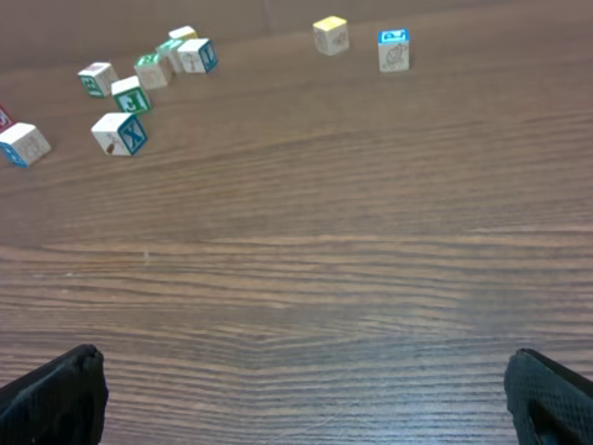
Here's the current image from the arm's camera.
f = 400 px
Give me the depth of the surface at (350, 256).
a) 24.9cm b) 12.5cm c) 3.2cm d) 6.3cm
a) 24.9cm
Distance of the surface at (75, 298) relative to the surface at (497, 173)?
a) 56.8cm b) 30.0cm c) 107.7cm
b) 30.0cm
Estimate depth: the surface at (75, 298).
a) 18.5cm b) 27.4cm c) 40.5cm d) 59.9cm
b) 27.4cm
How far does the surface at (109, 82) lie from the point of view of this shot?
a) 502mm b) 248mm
a) 502mm
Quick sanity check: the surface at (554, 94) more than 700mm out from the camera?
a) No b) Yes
a) No
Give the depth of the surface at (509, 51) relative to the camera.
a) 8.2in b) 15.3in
b) 15.3in
